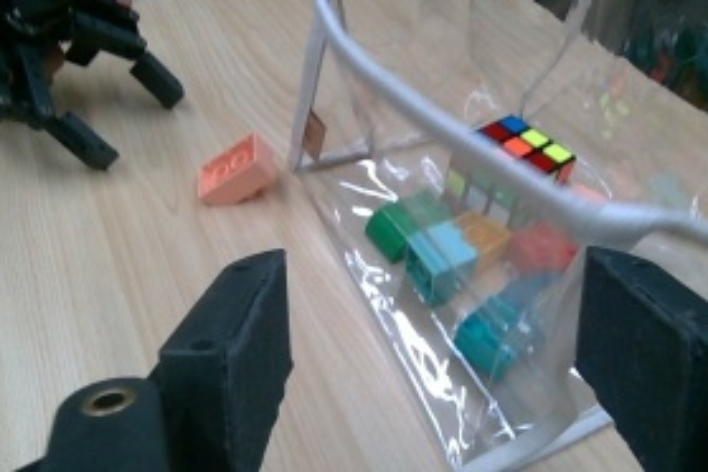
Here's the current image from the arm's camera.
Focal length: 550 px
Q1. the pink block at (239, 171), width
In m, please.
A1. 0.054

